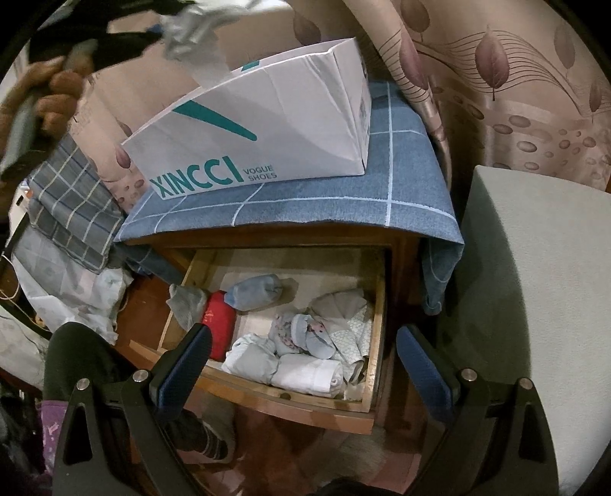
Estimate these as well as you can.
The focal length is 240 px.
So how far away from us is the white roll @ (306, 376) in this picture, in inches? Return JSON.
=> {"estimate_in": 10.8}
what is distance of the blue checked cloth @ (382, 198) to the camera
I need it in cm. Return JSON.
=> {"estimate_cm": 16.5}
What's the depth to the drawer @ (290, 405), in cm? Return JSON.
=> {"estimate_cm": 19.7}
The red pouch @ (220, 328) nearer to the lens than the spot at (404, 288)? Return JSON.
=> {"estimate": false}
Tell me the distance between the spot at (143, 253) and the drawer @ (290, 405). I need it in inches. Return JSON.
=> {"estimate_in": 15.2}
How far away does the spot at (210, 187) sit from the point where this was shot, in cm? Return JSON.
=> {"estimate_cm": 25.5}
